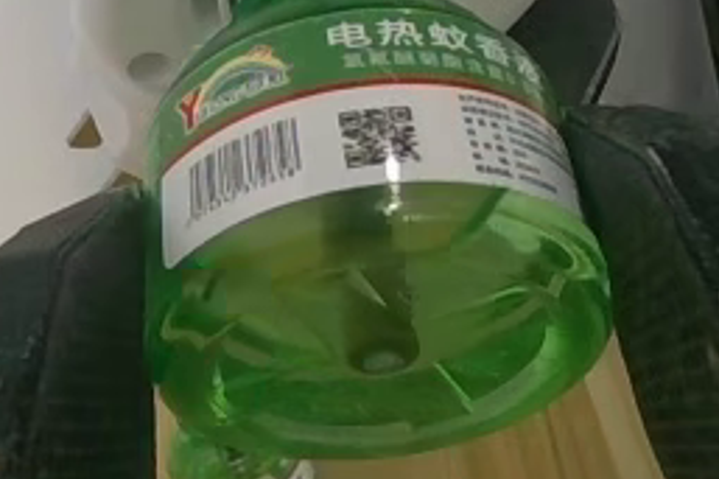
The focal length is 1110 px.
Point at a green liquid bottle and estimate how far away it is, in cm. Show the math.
Pixel: (379, 273)
Endpoints: (152, 193), (574, 193)
Size in pixels = 574 − 152 = 422 px
Real size ≈ 3.6 cm
Depth = focal length × real size ÷ size in pixels = 1110 × 3.6 ÷ 422 = 9.5 cm
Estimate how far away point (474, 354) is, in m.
0.10
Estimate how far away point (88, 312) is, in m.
0.08
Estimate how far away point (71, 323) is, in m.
0.08
